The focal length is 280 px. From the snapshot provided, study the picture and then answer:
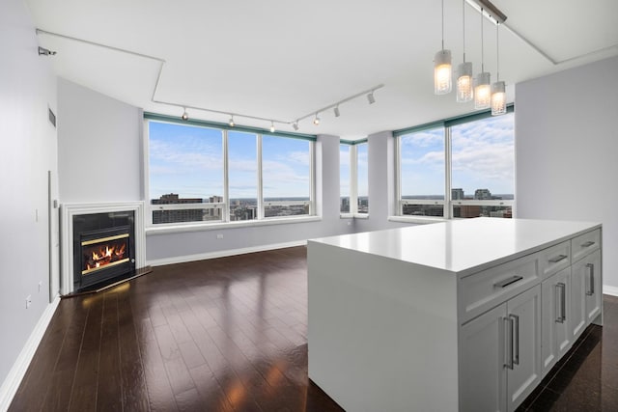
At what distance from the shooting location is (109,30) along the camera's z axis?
8.12 feet

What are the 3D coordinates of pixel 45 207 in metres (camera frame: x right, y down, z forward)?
(-2.68, 0.02, 2.81)

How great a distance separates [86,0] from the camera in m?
2.11

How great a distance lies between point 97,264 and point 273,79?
354 cm

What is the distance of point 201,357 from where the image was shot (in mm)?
2070

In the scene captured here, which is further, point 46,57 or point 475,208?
point 475,208

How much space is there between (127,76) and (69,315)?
110 inches

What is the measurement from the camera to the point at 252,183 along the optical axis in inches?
244

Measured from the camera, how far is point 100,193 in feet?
13.1

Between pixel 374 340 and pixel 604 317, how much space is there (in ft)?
9.25

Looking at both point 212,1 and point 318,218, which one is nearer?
point 212,1

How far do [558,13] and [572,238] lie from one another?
1.92m

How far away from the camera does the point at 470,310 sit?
42.1 inches

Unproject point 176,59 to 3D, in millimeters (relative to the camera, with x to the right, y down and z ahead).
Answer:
(-1456, -1609, 3025)

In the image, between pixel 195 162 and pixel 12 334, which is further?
pixel 195 162

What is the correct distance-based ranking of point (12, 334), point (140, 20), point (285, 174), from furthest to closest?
1. point (285, 174)
2. point (140, 20)
3. point (12, 334)

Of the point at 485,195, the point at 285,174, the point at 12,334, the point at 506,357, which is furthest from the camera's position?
the point at 285,174

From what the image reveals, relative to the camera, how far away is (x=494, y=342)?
3.94ft

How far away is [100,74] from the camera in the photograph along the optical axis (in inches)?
133

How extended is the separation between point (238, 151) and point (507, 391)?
5684 mm

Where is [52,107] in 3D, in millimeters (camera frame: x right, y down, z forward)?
(-2955, -1135, 3180)

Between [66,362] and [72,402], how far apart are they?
0.57m

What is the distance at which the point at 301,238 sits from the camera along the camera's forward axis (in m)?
6.73
